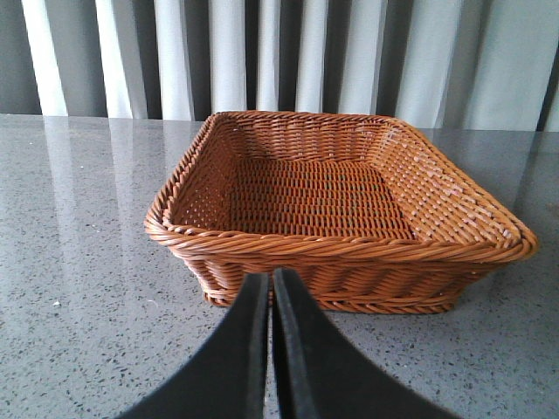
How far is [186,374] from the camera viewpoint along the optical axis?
67 mm

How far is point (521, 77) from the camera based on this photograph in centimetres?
73.2

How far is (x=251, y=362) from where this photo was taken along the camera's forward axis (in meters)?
0.070

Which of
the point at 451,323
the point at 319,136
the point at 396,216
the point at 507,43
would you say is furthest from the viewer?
the point at 507,43

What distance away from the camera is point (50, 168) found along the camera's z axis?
530 millimetres

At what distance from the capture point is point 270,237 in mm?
250

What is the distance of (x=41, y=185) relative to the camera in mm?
481

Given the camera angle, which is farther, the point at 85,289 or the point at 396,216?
the point at 396,216

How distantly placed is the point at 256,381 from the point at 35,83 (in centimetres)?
87.3

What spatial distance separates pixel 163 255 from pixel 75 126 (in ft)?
1.480

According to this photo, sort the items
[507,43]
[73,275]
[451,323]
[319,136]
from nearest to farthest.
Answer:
[451,323] < [73,275] < [319,136] < [507,43]

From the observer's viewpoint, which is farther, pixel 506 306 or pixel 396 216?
pixel 396 216

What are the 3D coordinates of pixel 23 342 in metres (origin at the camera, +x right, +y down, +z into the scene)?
(-0.156, 0.092, 0.261)

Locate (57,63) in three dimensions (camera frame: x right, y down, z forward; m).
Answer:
(-0.373, -0.212, 0.723)

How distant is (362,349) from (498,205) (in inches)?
5.51

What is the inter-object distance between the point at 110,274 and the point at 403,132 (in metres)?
0.356

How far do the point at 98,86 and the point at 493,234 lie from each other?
0.714 meters

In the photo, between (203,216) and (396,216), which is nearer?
(203,216)

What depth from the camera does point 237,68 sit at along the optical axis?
2.439ft

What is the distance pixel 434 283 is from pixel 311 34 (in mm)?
544

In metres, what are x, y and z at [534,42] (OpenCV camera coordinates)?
(0.414, -0.241, 0.704)

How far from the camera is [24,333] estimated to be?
26.7 cm

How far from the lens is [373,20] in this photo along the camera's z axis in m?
0.692
